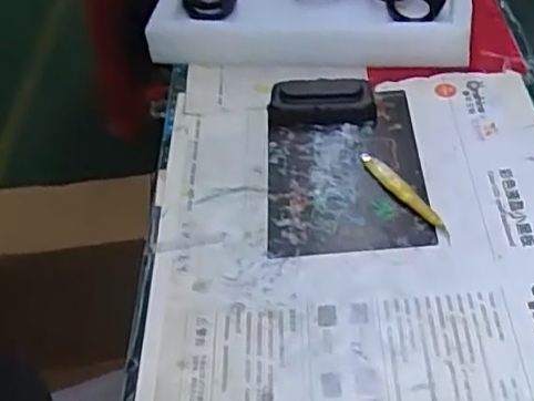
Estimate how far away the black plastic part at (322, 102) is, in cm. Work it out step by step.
Edges: (267, 108), (375, 106)
Physical size across the view: about 10.9 cm
Size in the image = sqrt((375 - 267)^2 + (108 - 106)^2) = 108 px
Focal length: about 700 px
Depth = focal length * physical size / size in the image = 700 * 10.9 / 108 = 70.6 cm
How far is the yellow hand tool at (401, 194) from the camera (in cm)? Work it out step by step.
Edges: (361, 154), (448, 234)
Physical size across the view: about 10.6 cm
Size in the image = sqrt((448 - 361)^2 + (234 - 154)^2) = 118 px
Depth = focal length * physical size / size in the image = 700 * 10.6 / 118 = 62.9 cm
